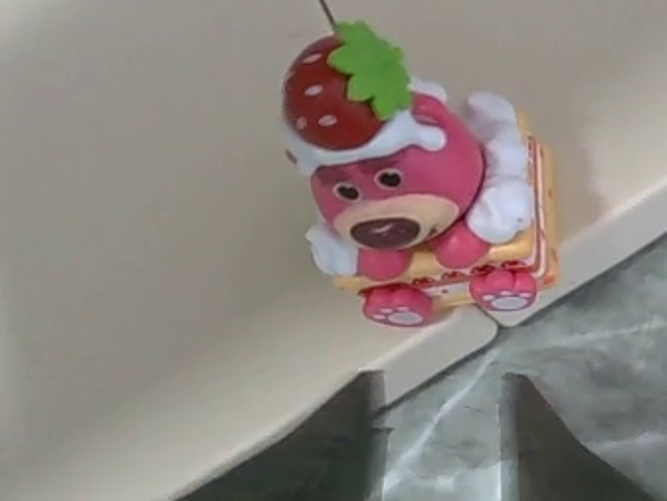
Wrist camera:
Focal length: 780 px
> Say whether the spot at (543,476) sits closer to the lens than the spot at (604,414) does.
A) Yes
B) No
A)
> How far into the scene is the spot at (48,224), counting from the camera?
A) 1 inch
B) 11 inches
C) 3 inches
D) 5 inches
B)
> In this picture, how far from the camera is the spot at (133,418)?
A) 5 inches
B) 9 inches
B)
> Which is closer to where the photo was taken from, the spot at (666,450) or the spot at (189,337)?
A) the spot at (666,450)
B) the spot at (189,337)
A)
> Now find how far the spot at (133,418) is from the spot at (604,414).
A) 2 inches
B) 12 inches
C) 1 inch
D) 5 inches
D)
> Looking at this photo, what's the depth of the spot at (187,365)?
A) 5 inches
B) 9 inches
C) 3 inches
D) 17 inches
B)
